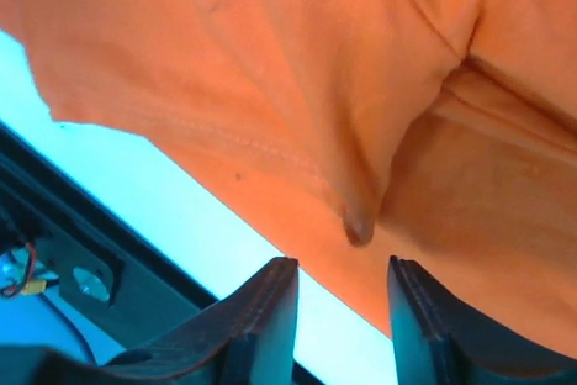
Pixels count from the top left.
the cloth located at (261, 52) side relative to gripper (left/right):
Left
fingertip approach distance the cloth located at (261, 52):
1.6 inches
